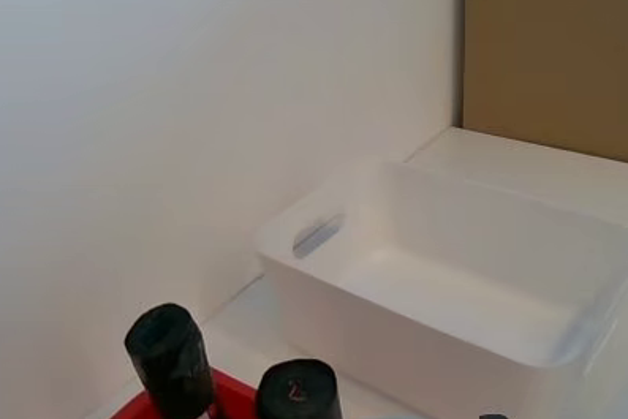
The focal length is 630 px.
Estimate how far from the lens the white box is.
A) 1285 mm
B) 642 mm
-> B
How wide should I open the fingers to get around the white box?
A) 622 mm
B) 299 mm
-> B
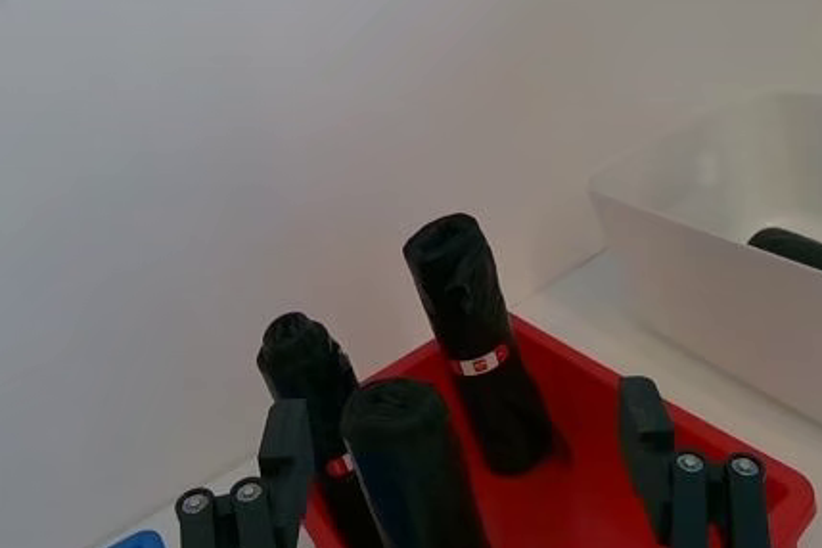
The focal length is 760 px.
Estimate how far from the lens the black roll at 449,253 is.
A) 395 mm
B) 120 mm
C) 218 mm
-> A
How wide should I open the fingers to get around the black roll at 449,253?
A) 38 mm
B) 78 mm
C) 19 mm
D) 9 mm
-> A
